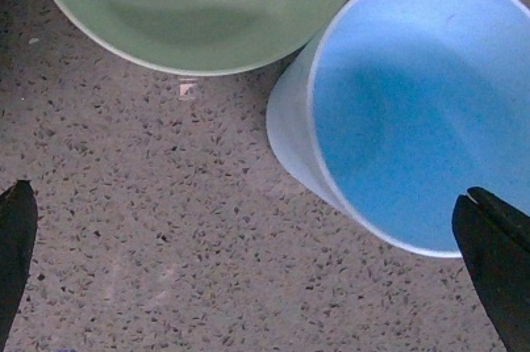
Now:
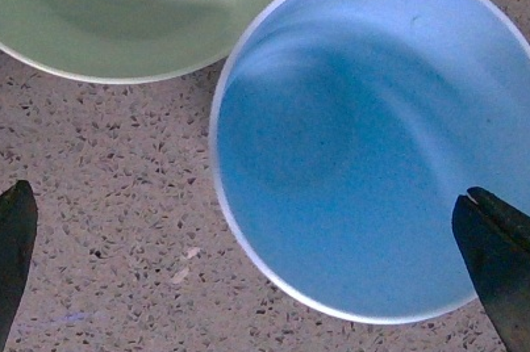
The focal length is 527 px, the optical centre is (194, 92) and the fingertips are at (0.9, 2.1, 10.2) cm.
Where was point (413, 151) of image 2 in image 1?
[444, 136]
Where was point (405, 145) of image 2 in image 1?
[435, 131]
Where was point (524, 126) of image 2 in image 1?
out of view
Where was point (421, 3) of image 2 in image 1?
[456, 3]
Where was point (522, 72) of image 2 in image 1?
out of view
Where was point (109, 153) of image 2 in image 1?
[173, 146]
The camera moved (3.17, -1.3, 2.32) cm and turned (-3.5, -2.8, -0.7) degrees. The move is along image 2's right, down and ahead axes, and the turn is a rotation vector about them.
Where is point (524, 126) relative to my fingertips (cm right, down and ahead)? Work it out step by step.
Match in image 1: out of view, so can't triangulate
Estimated depth ~ 11.9 cm
Right of the camera = (x - centre x) * depth / focal length = (524 - 194) * 11.9 / 527 = 7.5 cm
Down from the camera = (y - centre y) * depth / focal length = (126 - 92) * 11.9 / 527 = 0.8 cm
From the fingertips = (right, down, depth) - fingertips = (7.5, 0.8, 11.9) - (0.9, 2.1, 10.2) = (6.6, -1.3, 1.7) cm
Between the fingers? no
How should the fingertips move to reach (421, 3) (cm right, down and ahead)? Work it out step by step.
Match in image 1: (456, 3)
Lens distortion: small
Without the rotation = (456, 3) rotated by (3.5, 2.8, 0.7) degrees = (494, -30)
Shift in x = 494 - 421 = 73 px
Pixels from centre = 494 - 194 = 300 px
Depth = (focal length * move right - pixels from centre * move ahead) / shift = (527 * 3.17 - 300 * 2.32) / 73 = (1670.59 - 696) / 73 = 974.59 / 73 = 13.4 cm
Right of the camera = (x - centre x) * depth / focal length = (421 - 194) * 13.4 / 527 = 5.8 cm
Down from the camera = (y - centre y) * depth / focal length = (3 - 92) * 13.4 / 527 = -2.3 cm
From the fingertips = (right, down, depth) - fingertips = (5.8, -2.3, 13.4) - (0.9, 2.1, 10.2) = (4.9, -4.4, 3.2) cm
Between the fingers? no
